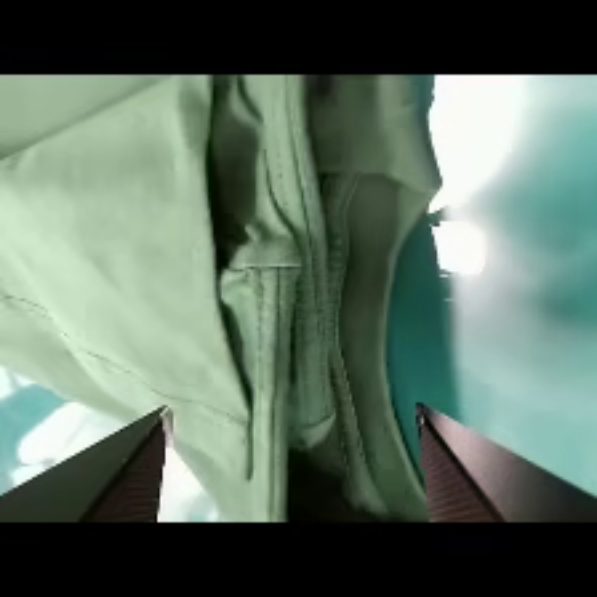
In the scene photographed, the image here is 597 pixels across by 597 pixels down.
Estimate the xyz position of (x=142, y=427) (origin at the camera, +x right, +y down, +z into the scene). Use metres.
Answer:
(-0.029, 0.024, 0.150)

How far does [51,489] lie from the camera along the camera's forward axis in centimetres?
11.6

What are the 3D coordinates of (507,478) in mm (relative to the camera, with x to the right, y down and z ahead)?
(49, 29, 122)

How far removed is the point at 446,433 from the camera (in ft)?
0.493

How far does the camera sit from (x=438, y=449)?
15.3 cm

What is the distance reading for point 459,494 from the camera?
0.140 m

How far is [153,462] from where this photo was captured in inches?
6.00

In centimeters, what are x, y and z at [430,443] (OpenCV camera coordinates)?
(4.5, 3.0, 16.2)

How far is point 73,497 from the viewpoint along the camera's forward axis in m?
0.113

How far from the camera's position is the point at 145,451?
14.5 cm

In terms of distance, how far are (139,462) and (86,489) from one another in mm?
25

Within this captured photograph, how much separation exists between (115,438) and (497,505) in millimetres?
84

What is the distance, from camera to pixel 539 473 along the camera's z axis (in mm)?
124

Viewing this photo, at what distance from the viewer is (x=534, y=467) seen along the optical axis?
0.414 feet
